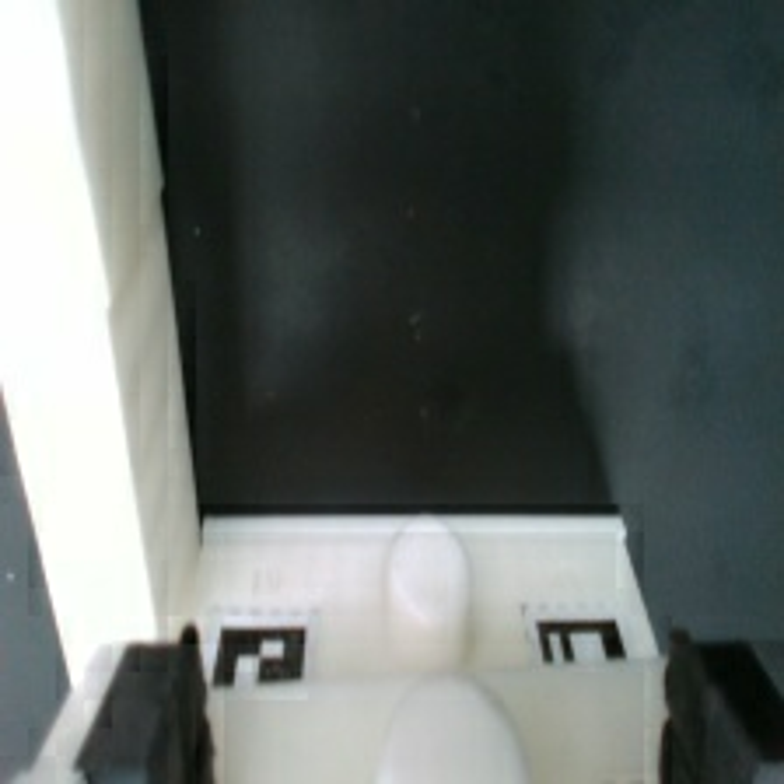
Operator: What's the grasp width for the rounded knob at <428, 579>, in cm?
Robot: 1.6 centimetres
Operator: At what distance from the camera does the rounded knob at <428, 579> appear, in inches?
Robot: 4.3 inches
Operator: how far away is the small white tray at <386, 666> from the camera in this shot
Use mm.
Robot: 111 millimetres
